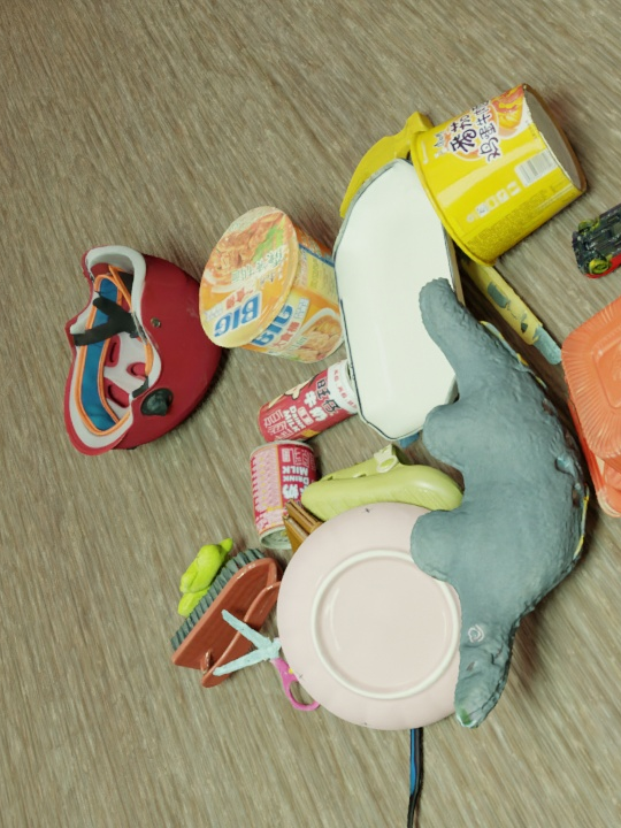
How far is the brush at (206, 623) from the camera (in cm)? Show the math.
Edge pixels: (273, 556), (191, 669)
Physical size parallel to the image plane ≈ 14.1 cm
Apparent size = √((273 - 191)² + (669 - 556)²) = 140 px
Focal length ≈ 1060 px
Distance from the camera = focal length × physical size / apparent size = 1060 × 14.1 / 140 = 106.8 cm
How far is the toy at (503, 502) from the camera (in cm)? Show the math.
Edge pixels: (478, 320), (463, 727)
Physical size parallel to the image plane ≈ 32.1 cm
Apparent size = √((478 - 463)² + (727 - 320)²) = 407 px
Distance from the camera = focal length × physical size / apparent size = 1060 × 32.1 / 407 = 83.6 cm
